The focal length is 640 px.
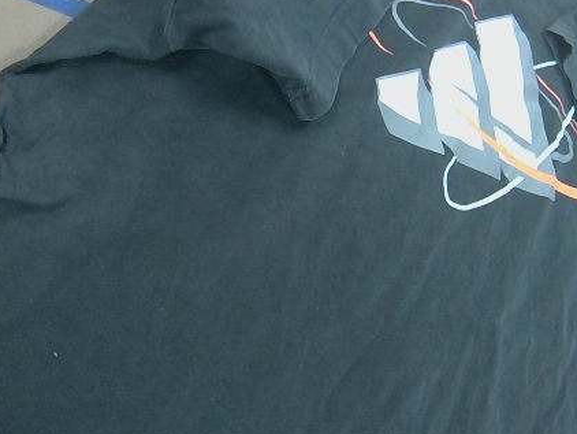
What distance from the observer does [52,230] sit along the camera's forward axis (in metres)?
0.28

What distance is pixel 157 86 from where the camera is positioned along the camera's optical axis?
31.0 centimetres

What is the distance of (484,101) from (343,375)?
0.20m

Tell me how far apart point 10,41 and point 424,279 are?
256 millimetres

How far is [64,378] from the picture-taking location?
27.5 cm

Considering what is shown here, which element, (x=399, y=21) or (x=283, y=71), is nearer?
(x=283, y=71)

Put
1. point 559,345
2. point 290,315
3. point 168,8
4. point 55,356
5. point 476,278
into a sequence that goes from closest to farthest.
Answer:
point 55,356 → point 168,8 → point 290,315 → point 476,278 → point 559,345

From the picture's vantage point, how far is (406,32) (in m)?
0.39

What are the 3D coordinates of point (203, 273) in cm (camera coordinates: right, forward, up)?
(-4.2, 31.1, -2.8)

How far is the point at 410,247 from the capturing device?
0.38 m

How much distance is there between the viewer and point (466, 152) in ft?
1.34

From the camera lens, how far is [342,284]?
35.1 cm

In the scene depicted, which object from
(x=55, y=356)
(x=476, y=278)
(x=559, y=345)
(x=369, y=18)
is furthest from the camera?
(x=559, y=345)

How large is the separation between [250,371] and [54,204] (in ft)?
0.41

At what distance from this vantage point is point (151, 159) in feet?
1.00

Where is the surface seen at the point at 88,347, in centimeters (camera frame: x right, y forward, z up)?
(-9.0, 28.1, -5.9)

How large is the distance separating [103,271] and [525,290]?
10.88 inches

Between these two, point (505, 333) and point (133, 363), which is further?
point (505, 333)

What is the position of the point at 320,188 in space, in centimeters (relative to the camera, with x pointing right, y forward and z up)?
(1.7, 34.9, 1.6)

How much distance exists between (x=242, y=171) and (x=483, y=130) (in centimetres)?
17.7

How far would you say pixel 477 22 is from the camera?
0.42 m

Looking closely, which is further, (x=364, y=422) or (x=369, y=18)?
(x=369, y=18)

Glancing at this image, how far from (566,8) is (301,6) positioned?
0.23 metres
